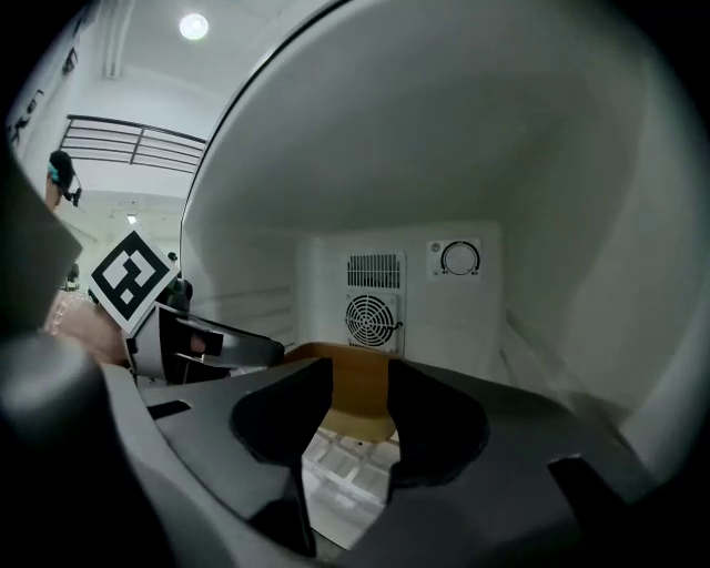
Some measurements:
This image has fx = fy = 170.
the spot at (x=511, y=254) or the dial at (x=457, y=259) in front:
The spot at (x=511, y=254).
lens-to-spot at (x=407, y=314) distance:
22.3 centimetres.
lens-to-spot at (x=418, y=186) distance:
12.6 centimetres.
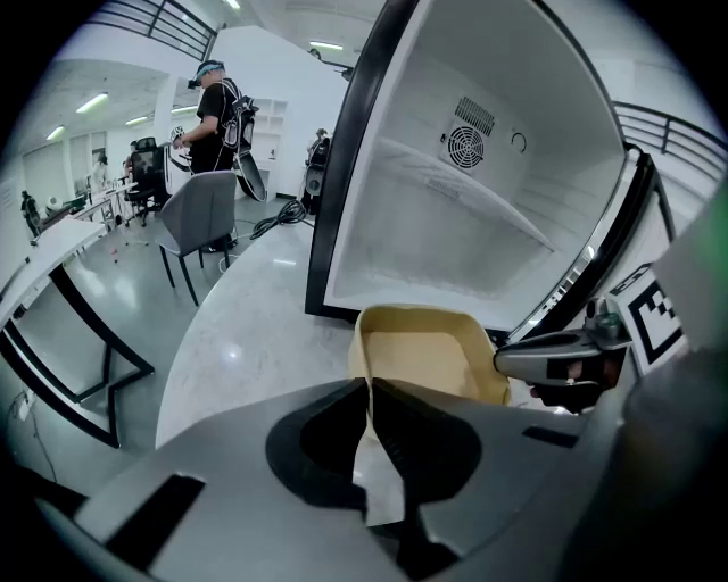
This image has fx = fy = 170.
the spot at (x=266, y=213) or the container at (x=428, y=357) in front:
The container at (x=428, y=357).
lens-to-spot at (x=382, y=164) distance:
26.7 centimetres.
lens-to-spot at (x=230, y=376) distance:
14.2 centimetres.
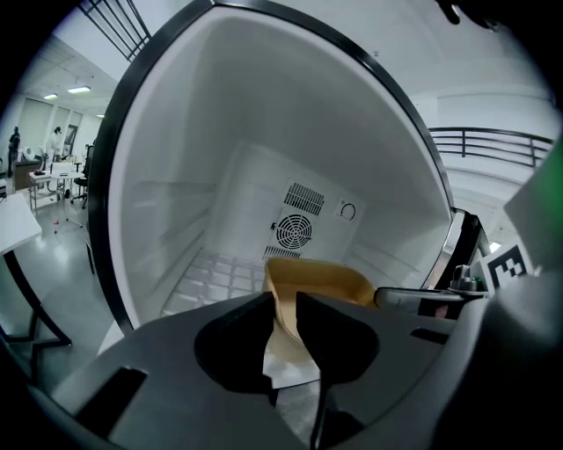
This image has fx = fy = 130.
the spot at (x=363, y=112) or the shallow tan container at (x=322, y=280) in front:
The spot at (x=363, y=112).
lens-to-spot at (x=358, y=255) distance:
30.8 centimetres.
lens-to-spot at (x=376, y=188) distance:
22.3 centimetres.
